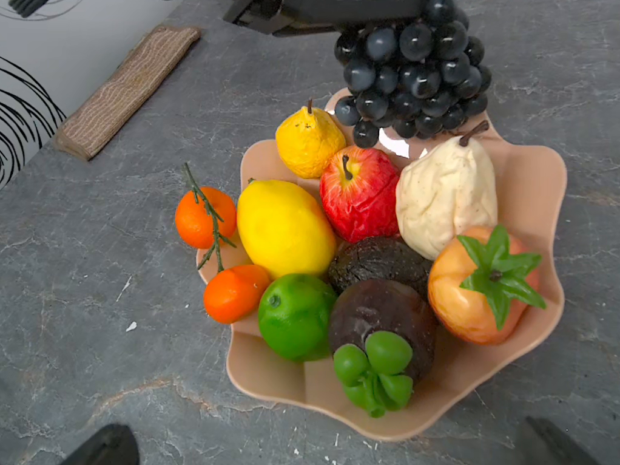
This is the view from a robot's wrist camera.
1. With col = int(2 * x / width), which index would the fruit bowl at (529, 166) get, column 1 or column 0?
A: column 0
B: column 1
B
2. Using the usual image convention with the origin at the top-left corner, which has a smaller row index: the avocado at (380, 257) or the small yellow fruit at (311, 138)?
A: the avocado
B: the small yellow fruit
B
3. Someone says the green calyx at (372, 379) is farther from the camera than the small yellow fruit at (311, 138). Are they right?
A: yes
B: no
B
